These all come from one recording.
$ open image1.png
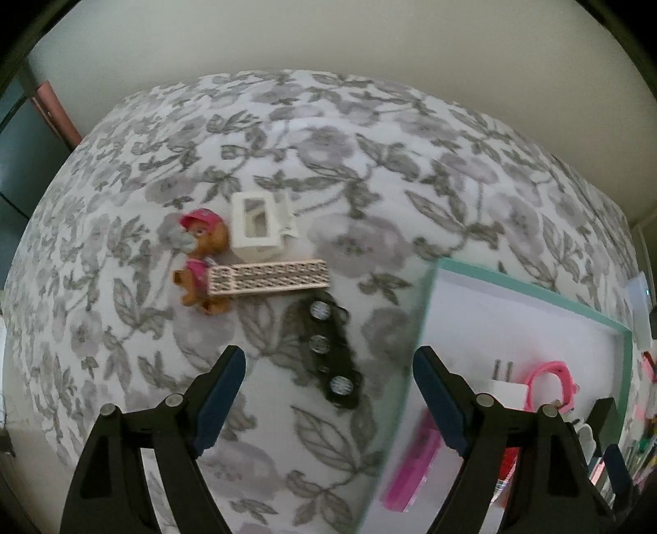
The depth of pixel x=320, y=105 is 26 cm.
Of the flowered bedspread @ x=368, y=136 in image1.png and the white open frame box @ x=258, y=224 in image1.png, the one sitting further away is the flowered bedspread.
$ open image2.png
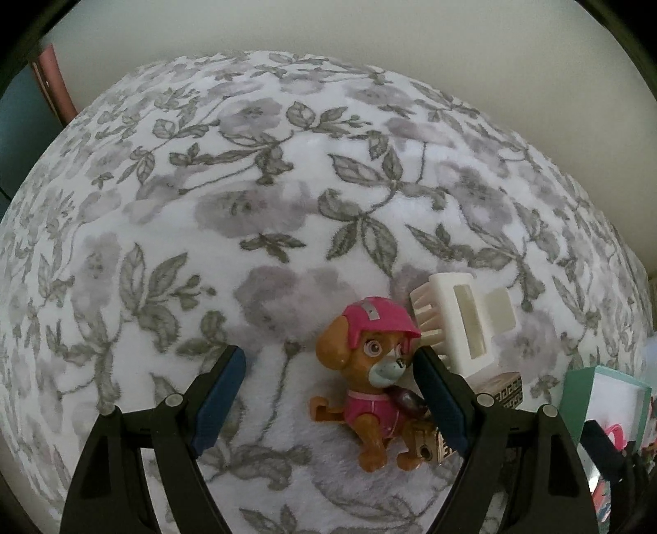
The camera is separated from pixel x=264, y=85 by 21 cm.
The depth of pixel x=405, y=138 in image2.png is 19 cm.
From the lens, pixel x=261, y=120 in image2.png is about 19 cm away.
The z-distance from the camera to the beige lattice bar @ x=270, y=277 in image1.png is 16 cm.
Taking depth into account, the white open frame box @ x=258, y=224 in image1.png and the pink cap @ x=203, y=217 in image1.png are 4 cm apart.
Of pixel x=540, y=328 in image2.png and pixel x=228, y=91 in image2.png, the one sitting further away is pixel x=228, y=91 in image2.png.
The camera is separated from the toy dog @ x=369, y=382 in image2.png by 10 cm.
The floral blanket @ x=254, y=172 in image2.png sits 16 cm from the camera.
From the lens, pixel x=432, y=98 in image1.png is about 27 cm away.
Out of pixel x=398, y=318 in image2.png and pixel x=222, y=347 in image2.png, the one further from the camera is pixel x=222, y=347 in image2.png.
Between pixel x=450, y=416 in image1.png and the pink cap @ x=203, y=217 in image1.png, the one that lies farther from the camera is the pink cap @ x=203, y=217 in image1.png.
